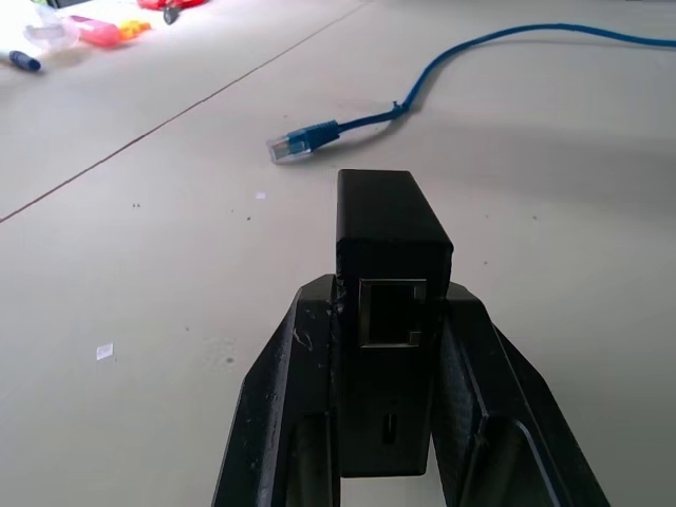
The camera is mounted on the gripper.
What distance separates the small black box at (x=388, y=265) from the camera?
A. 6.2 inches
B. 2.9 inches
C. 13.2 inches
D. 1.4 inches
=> B.
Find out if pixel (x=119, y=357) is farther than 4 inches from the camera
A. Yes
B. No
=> A.
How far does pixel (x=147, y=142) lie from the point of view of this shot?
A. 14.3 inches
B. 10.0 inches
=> B.
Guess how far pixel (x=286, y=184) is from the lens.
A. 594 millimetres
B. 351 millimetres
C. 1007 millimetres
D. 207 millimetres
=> D.
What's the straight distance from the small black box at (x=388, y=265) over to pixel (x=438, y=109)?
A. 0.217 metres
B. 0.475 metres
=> A.
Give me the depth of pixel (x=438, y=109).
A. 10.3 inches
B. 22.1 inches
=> A.
